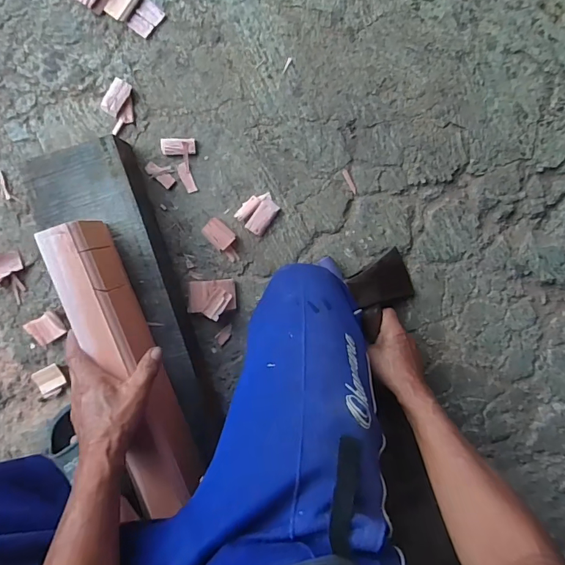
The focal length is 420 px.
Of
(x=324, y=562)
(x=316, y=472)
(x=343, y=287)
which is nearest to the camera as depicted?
(x=324, y=562)

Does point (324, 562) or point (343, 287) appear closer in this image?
point (324, 562)

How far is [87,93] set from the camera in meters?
0.653

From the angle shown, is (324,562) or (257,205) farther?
(257,205)

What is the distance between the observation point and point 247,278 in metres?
0.690

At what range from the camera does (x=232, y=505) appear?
0.451 metres

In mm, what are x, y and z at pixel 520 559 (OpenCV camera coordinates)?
(226, 260, 416)

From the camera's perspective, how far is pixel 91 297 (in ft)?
1.714

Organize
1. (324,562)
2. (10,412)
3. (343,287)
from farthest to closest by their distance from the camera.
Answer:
(10,412)
(343,287)
(324,562)

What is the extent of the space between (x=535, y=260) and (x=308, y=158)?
39.5cm

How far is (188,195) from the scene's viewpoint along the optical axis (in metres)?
0.670

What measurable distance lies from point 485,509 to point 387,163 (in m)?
0.465

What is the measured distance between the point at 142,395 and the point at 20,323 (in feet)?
1.117

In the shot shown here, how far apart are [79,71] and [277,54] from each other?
1.014ft

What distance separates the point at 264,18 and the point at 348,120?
20.1 cm

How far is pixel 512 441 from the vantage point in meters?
0.716

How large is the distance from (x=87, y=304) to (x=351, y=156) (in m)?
0.429

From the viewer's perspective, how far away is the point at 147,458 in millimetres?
541

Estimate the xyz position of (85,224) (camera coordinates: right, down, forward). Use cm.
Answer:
(-27.0, -8.2, 58.4)

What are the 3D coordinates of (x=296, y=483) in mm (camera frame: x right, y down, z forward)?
(16, 209, 459)

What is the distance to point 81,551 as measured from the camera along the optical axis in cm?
39.8

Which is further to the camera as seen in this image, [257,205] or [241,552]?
[257,205]

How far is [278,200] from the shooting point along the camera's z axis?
26.17 inches
